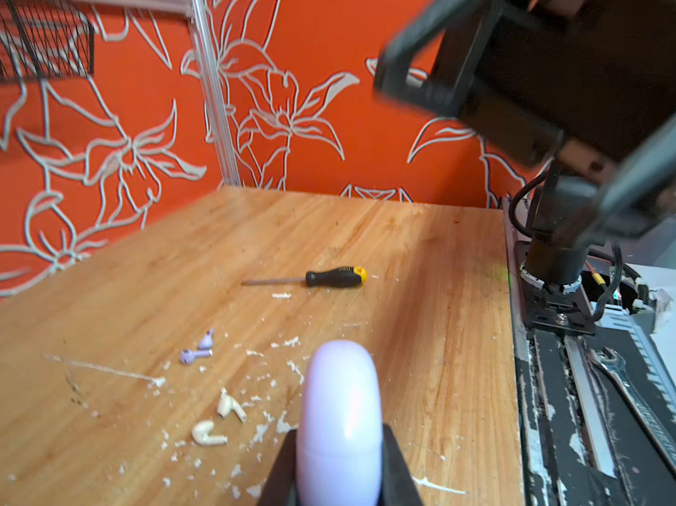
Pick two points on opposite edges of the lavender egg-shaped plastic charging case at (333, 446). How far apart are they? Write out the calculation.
Actual span ≈ 1.9 cm
Opposite edges: (297, 445), (381, 448)
Apparent span = √((381 - 297)² + (448 - 445)²) = 84 px
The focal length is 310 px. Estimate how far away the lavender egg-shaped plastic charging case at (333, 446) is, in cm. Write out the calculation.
Distance = focal length · actual span / apparent span = 310 · 1.9 / 84 = 7.0 cm
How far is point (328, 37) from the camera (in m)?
0.672
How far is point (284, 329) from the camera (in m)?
0.387
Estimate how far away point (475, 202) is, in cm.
72.2
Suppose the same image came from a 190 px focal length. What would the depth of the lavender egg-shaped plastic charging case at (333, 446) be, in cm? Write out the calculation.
Distance = focal length · actual span / apparent span = 190 · 1.9 / 84 = 4.3 cm
